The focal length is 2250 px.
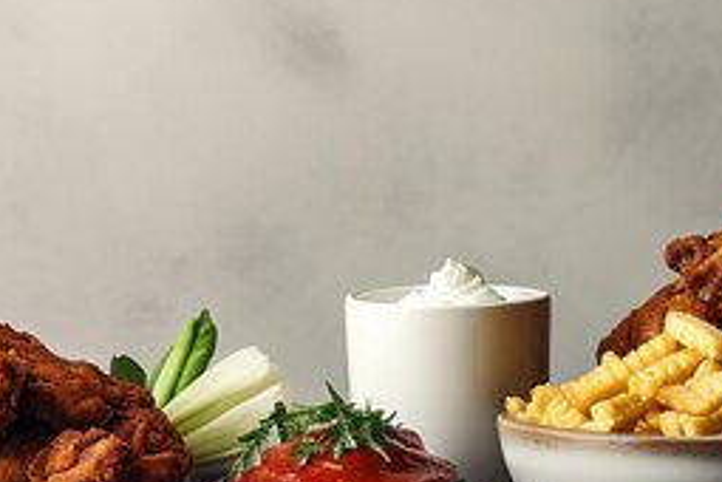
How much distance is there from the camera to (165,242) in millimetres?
4197

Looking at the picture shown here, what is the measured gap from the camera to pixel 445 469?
2144 millimetres

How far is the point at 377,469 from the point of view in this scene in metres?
2.09

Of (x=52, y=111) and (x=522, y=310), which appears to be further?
(x=52, y=111)

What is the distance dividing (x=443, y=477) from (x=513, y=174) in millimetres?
2042

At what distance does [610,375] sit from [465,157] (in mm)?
2023

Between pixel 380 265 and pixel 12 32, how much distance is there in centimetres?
80

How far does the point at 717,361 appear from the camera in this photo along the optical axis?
2095 mm

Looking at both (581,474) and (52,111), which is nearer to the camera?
(581,474)

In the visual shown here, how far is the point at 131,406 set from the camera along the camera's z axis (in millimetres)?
2235

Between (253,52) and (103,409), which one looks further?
(253,52)

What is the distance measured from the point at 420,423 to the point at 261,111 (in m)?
1.92

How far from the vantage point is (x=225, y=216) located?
165 inches

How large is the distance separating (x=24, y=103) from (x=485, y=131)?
0.85 meters

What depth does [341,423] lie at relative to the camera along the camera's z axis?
2.11 metres

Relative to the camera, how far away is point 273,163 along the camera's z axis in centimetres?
416

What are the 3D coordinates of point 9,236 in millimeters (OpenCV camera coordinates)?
(-656, -8, 4197)

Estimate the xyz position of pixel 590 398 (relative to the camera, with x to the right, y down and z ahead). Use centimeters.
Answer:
(22, 15, 212)

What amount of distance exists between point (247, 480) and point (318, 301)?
82.0 inches

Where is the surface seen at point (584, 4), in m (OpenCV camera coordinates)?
(0.41, -0.43, 4.09)

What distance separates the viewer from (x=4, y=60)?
4.13 meters
